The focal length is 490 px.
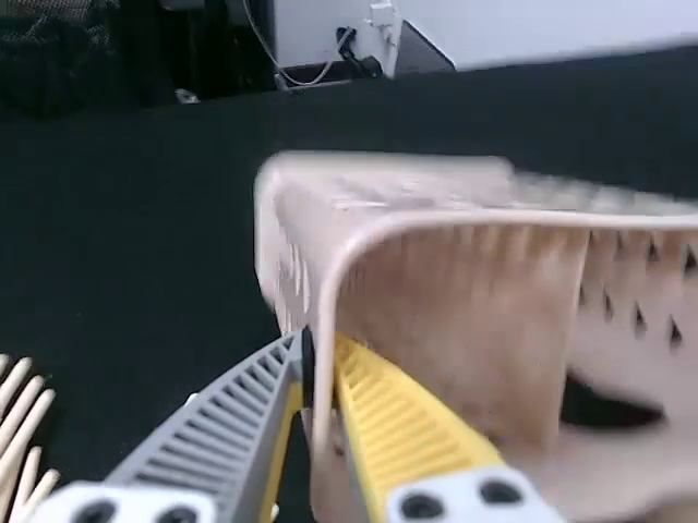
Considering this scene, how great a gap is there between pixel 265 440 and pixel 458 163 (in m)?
0.316

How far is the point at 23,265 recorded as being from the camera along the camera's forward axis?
0.953 ft

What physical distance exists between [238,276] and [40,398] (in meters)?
0.115

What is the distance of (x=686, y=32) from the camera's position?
69.5 centimetres

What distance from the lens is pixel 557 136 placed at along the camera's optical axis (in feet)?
1.389

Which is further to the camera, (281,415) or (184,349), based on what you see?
(184,349)

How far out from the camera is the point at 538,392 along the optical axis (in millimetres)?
200

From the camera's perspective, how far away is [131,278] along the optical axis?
11.38 inches

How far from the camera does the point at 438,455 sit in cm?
8.2

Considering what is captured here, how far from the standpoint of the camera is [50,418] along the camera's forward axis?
23.0 centimetres

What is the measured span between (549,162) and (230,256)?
26.3cm

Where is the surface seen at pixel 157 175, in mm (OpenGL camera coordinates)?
(-128, 57, -354)

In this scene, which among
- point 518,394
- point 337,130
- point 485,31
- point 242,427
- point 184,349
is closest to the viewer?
point 242,427

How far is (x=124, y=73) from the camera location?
0.609m

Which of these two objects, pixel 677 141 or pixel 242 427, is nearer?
pixel 242 427

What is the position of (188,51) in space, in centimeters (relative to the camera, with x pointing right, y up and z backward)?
(-23.3, 32.0, -78.0)

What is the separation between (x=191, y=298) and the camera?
0.282m

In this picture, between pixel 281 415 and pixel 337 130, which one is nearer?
pixel 281 415

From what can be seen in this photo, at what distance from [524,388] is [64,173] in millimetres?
323

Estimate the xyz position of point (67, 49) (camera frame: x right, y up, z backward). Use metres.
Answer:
(-0.294, 0.225, -0.543)

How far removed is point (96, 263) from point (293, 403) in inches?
9.12

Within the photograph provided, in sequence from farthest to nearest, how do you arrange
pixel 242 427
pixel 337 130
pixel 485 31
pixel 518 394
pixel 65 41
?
pixel 485 31 > pixel 65 41 > pixel 337 130 > pixel 518 394 > pixel 242 427

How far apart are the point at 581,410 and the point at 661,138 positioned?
32.3 cm
